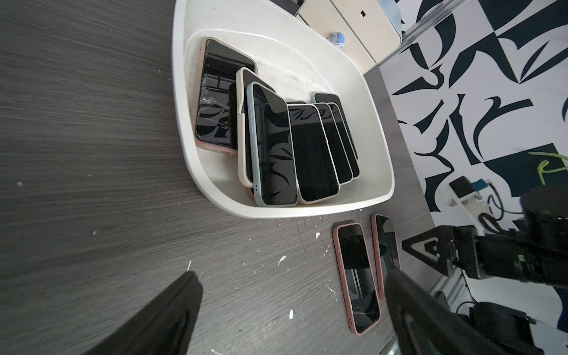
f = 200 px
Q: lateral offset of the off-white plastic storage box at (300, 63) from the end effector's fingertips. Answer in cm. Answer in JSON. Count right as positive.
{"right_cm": 2.4}

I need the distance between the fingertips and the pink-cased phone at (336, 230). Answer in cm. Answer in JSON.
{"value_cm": 24.5}

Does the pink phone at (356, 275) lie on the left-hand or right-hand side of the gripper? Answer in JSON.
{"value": "right"}

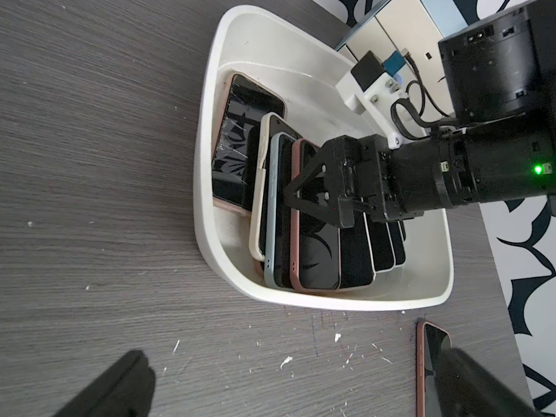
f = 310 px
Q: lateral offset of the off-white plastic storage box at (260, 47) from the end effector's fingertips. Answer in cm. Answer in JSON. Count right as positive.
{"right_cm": -3.2}

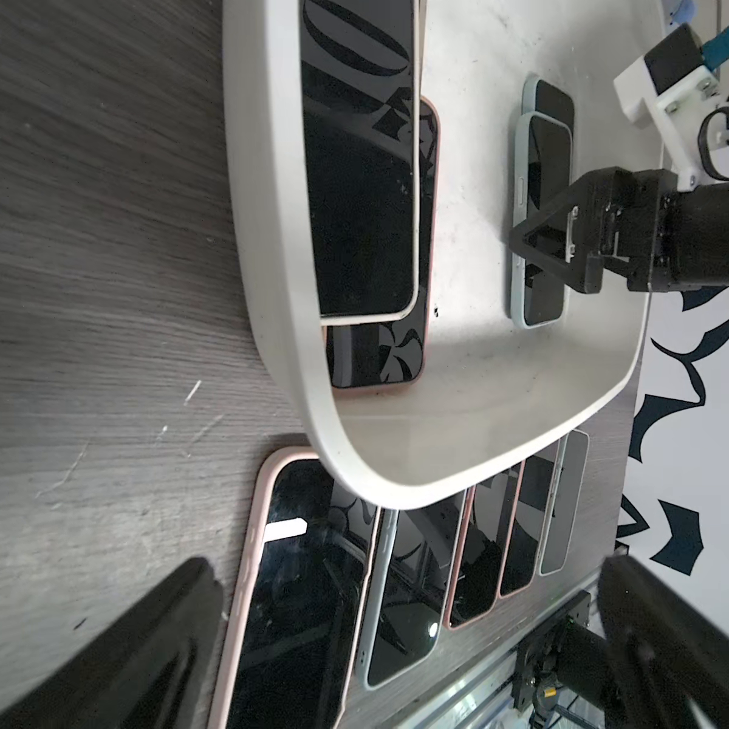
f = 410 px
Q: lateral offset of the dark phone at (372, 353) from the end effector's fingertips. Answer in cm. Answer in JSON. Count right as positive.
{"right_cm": -1.4}

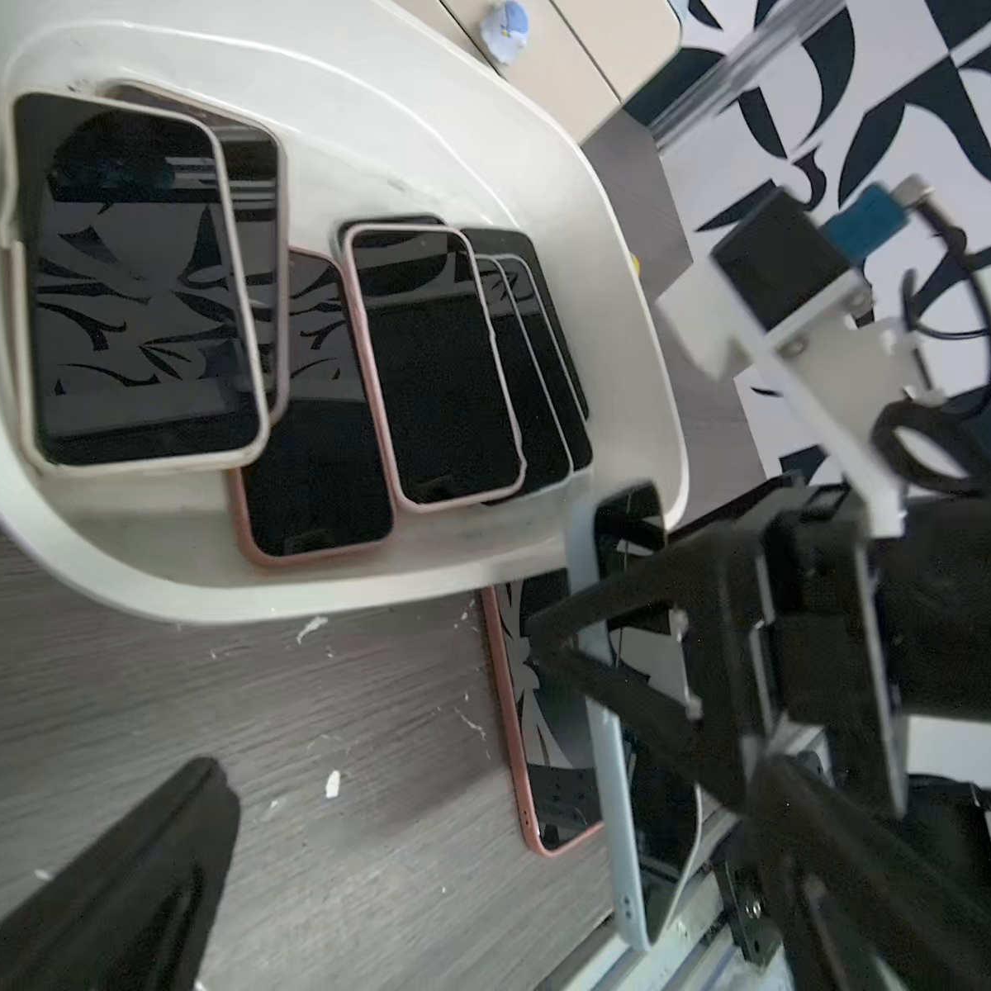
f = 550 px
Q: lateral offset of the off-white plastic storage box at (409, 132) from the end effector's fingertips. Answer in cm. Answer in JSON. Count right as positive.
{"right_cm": -4.6}

